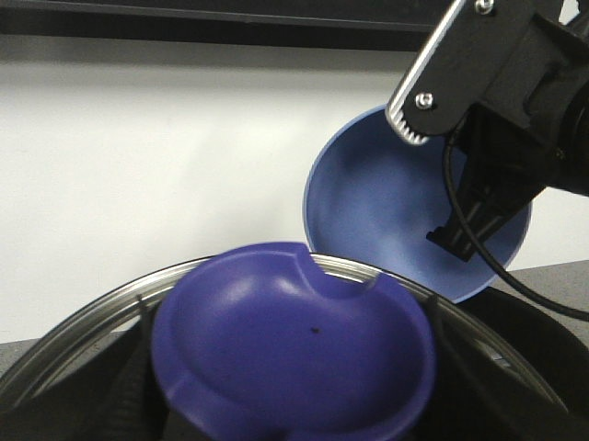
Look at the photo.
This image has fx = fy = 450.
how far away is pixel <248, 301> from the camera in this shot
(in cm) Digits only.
10.9
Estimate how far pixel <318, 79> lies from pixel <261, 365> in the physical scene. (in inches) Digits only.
15.6
